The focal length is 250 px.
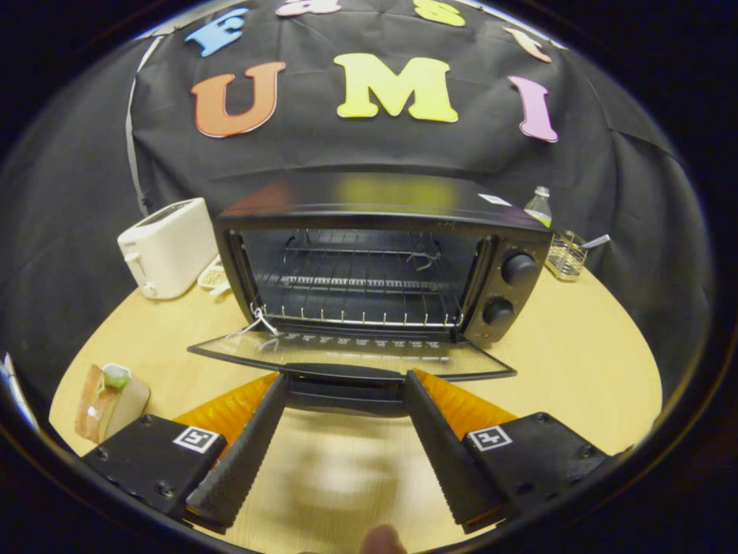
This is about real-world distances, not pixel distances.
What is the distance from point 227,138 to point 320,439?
796mm

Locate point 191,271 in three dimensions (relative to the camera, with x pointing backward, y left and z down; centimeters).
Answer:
(-39.9, 33.9, -1.5)

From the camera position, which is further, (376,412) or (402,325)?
(402,325)

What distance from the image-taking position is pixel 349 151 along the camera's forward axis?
1.904ft

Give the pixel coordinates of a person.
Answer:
(384, 540)

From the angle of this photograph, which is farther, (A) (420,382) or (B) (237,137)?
(B) (237,137)

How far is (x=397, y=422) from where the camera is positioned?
20.9 cm

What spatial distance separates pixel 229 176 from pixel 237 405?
71.8cm

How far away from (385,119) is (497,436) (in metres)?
0.72

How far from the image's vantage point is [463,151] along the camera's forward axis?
0.58 meters

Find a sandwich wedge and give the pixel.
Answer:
[106,400]

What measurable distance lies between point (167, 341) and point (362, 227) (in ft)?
1.15

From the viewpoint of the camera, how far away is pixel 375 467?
16.2 centimetres

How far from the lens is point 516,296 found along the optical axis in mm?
229

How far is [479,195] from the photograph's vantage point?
26.2 cm

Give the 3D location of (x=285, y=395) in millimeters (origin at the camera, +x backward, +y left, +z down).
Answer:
(-131, 49, 82)

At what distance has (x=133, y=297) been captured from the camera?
371mm

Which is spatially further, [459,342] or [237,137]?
[237,137]

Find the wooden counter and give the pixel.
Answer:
(579, 362)

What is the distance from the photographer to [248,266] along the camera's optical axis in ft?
0.82
